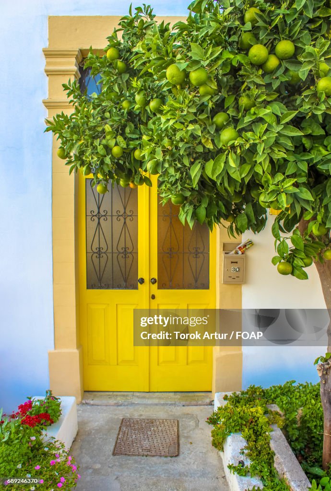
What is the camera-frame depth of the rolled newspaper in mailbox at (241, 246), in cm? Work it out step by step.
Edges: (231, 254), (250, 239)
Real size across the line of sight ≈ 25.6 cm
Size in pixels = √((250 − 231)² + (254 − 239)²) = 24 px
Focal length ≈ 350 px
Depth = focal length × real size ÷ size in pixels = 350 × 25.6 ÷ 24 = 373.3 cm
